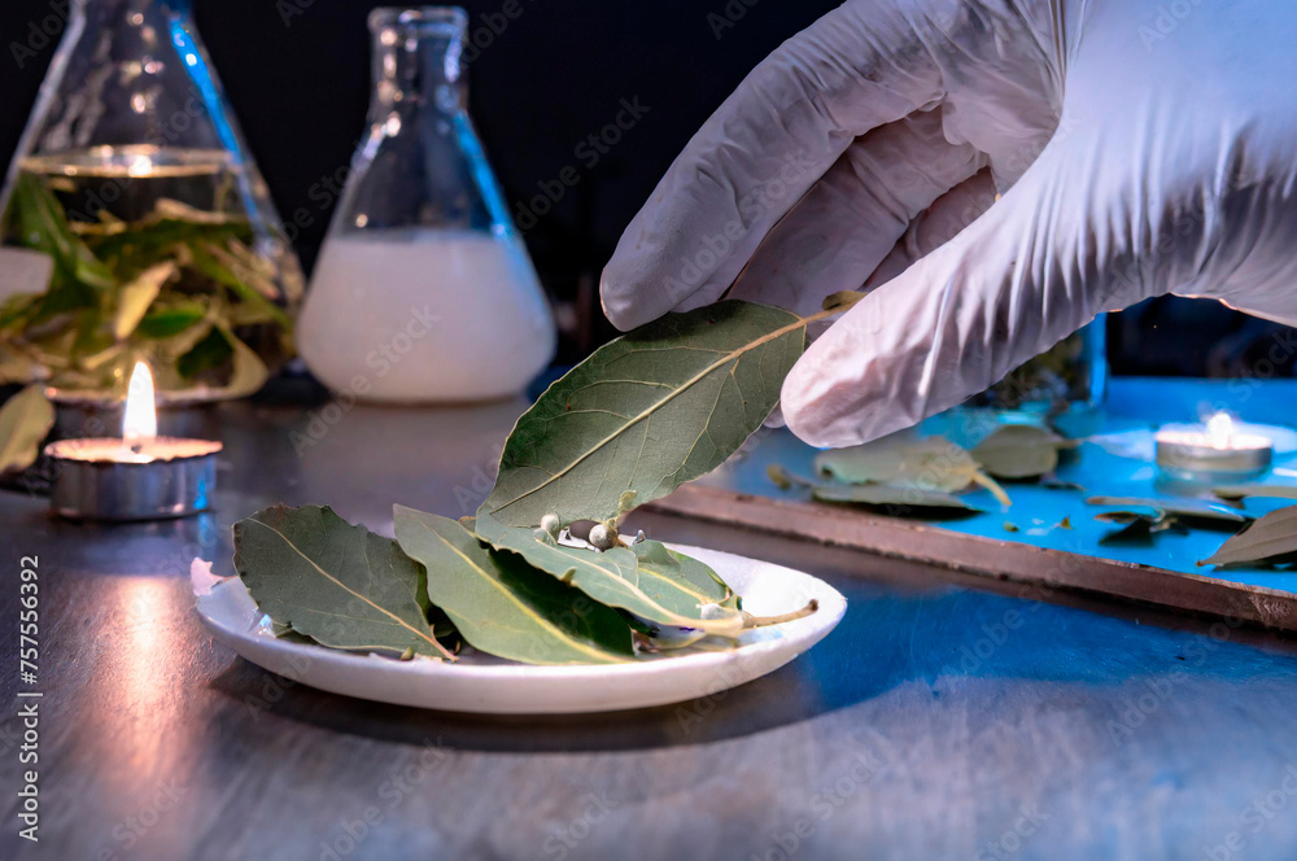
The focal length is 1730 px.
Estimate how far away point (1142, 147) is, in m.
0.322
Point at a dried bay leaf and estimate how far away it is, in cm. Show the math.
Location: (647, 412)
Edges: (479, 514), (826, 314)
Size in the image = √((826 − 479)² + (514 − 314)²) = 401 px
True size ≈ 7.9 cm
Distance from the camera = focal length × true size ÷ size in the image = 1730 × 7.9 ÷ 401 = 34.1 cm
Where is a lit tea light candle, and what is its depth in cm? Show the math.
Location: (134, 467)
Edges: (55, 479), (215, 455)
Size in the image = √((215 − 55)² + (479 − 455)²) = 162 px
True size ≈ 4.1 cm
Distance from the camera = focal length × true size ÷ size in the image = 1730 × 4.1 ÷ 162 = 43.8 cm
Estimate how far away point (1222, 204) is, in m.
0.320
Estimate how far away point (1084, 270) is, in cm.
32.4
